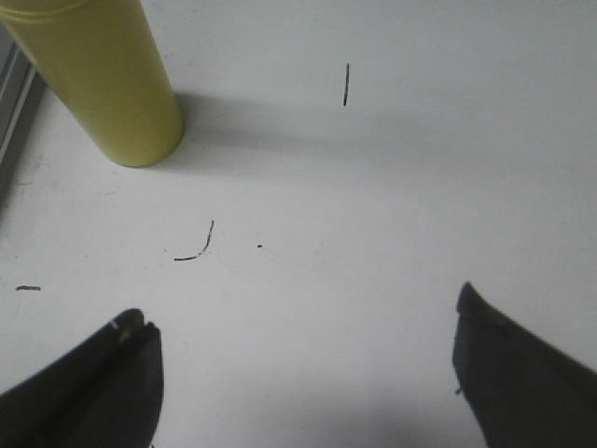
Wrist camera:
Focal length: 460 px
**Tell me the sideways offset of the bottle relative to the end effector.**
10.1cm to the left or so.

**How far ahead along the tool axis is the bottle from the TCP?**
14.8cm in the pointing direction.

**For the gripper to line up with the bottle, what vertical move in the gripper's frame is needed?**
Shift 5.2cm up to line up.

